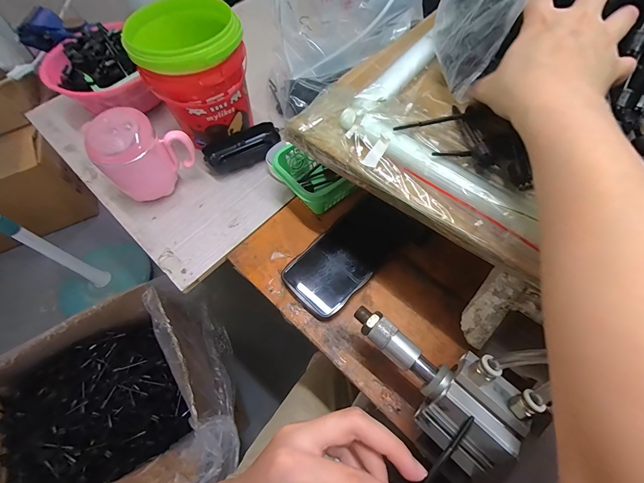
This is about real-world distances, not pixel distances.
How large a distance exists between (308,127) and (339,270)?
0.16 metres

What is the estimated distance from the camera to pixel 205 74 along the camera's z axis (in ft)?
1.18

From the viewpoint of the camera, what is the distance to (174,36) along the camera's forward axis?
1.365 ft

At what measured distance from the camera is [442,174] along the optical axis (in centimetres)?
23.8

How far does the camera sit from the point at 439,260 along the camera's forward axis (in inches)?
14.10

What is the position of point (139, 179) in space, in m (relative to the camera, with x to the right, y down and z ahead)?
(-0.232, -0.079, 0.389)

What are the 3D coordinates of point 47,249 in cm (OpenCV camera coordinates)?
(-83.0, 2.4, 92.4)

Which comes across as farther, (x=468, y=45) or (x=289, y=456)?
(x=468, y=45)

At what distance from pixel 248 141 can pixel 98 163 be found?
0.633 ft

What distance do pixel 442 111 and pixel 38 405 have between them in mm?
906

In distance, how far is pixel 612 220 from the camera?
0.13 metres

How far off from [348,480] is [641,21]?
0.38 metres

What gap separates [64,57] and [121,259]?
943 millimetres

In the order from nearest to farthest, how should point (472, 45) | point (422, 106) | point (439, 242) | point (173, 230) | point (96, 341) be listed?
1. point (472, 45)
2. point (422, 106)
3. point (439, 242)
4. point (173, 230)
5. point (96, 341)

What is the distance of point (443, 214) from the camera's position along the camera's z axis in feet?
0.77

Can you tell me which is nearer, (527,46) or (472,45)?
(527,46)

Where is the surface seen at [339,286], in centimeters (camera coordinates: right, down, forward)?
(1.9, 5.0, 33.9)

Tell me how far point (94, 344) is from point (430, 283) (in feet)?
2.51

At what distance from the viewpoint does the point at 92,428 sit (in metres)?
0.63

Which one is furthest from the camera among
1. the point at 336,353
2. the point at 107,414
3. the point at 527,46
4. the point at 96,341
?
the point at 96,341

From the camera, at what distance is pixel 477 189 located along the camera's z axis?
0.22 m

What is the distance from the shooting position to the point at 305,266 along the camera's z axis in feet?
1.17

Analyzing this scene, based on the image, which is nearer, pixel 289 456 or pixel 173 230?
pixel 289 456
